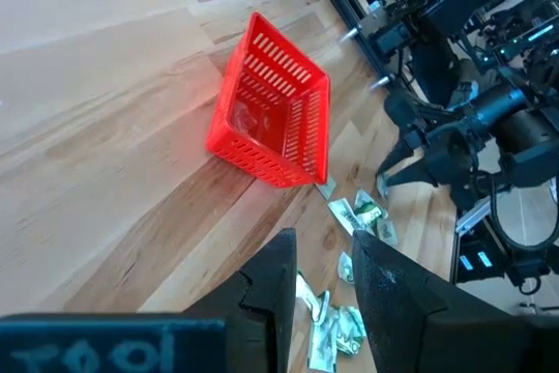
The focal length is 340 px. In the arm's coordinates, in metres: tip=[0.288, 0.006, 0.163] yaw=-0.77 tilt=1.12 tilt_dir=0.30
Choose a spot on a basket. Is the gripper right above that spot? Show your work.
Basket: at (269, 114)
Where the gripper would land: (129, 321)
Gap right in the image ≈ 0.089 m
Gap up in the image ≈ 0.231 m
Image right, in the arm's axes = (cos(yaw), sin(yaw)) = (cos(-0.77), sin(-0.77)) = (0.718, -0.696)
Image up, in the arm's axes = (-sin(yaw), cos(yaw)) = (0.696, 0.718)
Move = gap right × image right + gap up × image up = 0.089 × (0.718, -0.696) + 0.231 × (0.696, 0.718) = (0.225, 0.104) m
New position = tip + move = (0.288, 0.006) + (0.225, 0.104) = (0.513, 0.110) m
Length of the move = √(0.225² + 0.104²) = 0.248 m
Lined up (within 0.02 m)? 0.248 ≥ 0.02, so no
